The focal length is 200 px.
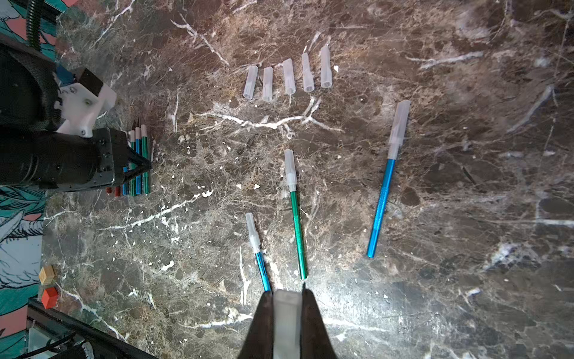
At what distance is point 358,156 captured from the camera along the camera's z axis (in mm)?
219

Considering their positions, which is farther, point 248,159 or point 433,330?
point 248,159

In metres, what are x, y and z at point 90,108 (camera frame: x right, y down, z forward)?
(-0.255, -0.094, 0.266)

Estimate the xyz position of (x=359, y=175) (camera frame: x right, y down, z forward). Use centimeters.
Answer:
(8.2, -0.9, 21.8)

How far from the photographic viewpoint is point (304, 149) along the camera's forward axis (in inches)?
9.61

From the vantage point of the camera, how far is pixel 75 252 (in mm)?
446

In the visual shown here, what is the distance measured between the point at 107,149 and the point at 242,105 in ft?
0.586

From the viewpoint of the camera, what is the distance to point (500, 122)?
17.4 centimetres

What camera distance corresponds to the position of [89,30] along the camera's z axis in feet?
1.550

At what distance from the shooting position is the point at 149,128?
1.200ft

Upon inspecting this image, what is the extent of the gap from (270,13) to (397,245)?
0.312 metres

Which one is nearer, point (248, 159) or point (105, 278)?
point (248, 159)

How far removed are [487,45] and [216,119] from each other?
1.020ft

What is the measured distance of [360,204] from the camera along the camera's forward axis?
215mm

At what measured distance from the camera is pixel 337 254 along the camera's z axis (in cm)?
22.2

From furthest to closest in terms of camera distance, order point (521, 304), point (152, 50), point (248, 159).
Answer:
point (152, 50) > point (248, 159) > point (521, 304)

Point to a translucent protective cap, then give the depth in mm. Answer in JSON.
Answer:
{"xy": [287, 314], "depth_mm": 83}

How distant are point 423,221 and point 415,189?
0.095ft
